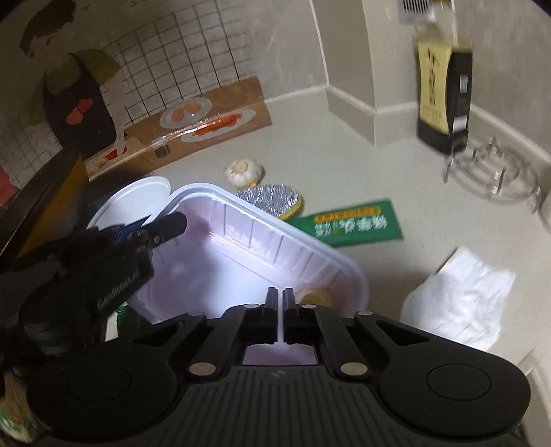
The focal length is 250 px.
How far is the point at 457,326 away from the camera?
6.32 inches

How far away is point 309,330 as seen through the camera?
0.088 m

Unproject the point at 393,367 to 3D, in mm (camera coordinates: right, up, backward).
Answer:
(29, -34, -53)

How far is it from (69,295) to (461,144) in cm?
48.9

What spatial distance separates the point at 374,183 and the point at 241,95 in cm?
34.1

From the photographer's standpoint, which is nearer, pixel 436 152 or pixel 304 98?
pixel 436 152

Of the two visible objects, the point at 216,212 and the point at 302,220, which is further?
the point at 302,220

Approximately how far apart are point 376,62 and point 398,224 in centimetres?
25.4

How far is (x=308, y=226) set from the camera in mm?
269

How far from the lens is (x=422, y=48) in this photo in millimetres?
261

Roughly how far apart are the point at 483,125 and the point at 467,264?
0.301 metres

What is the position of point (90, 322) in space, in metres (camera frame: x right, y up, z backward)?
(-0.087, -0.042, -0.089)

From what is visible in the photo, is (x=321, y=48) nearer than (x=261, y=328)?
No

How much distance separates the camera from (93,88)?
37.3cm

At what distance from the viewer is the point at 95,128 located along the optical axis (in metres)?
0.433

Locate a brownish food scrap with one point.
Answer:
(315, 295)

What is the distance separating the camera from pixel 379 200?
0.923 ft

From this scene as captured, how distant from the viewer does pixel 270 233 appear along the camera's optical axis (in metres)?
0.178
